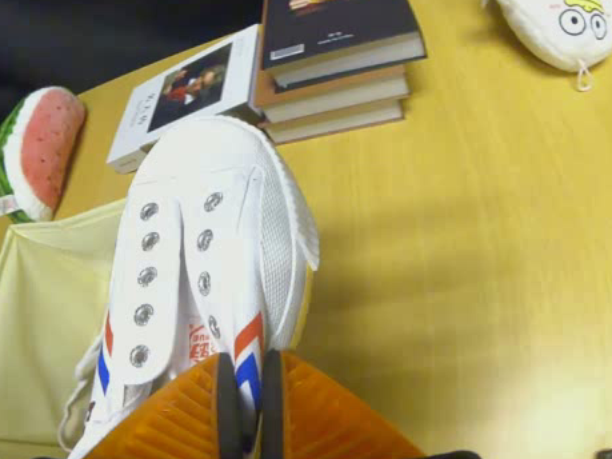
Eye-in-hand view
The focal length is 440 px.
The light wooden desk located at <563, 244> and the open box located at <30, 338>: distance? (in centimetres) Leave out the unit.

53.1

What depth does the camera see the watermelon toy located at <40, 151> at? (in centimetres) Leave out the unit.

63.6

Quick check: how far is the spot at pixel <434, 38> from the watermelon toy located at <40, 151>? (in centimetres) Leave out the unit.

65.8

